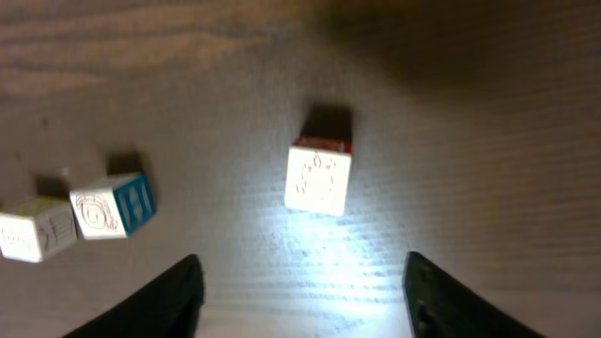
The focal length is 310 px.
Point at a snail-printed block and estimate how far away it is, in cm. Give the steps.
Location: (320, 158)
Endpoints: (287, 171), (348, 179)
Size in the image = sqrt((348 - 287)^2 + (179 - 171)^2) = 62 px
Actual size: about 2.9 cm
Depth = focal length * actual size / size in the image = 310 * 2.9 / 62 = 14.5 cm
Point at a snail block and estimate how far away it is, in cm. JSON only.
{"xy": [114, 203], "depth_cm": 17.1}
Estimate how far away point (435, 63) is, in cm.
15.0
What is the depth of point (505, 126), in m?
0.152
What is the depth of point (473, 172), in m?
0.161
